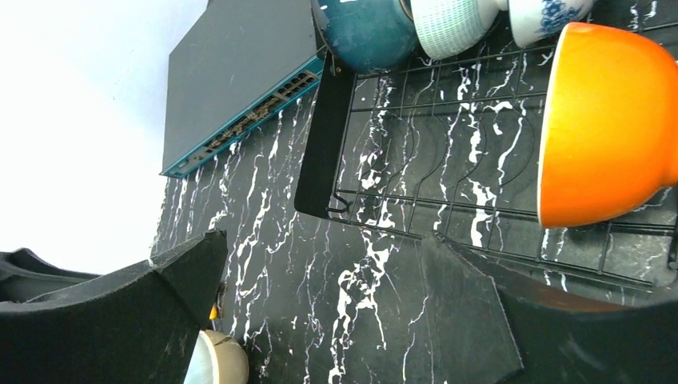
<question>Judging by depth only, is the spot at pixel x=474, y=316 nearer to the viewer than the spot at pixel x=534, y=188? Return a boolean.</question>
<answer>True</answer>
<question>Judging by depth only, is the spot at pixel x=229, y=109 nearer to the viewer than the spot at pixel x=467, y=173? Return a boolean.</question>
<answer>False</answer>
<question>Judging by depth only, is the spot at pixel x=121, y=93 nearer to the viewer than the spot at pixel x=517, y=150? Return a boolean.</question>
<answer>False</answer>
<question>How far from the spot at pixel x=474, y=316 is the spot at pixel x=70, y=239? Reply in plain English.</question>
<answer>Taking depth into account, the spot at pixel x=70, y=239 and the spot at pixel x=474, y=316 are 82.9 cm apart.</answer>
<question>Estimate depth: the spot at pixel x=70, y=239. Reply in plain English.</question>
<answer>In camera coordinates, the spot at pixel x=70, y=239 has a depth of 68.7 cm.</answer>
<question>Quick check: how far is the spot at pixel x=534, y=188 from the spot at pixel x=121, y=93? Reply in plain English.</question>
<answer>The distance from the spot at pixel x=534, y=188 to the spot at pixel x=121, y=93 is 78.5 cm.</answer>
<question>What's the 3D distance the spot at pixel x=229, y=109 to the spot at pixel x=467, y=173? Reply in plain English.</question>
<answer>The segment joining the spot at pixel x=229, y=109 and the spot at pixel x=467, y=173 has a length of 38.8 cm.</answer>
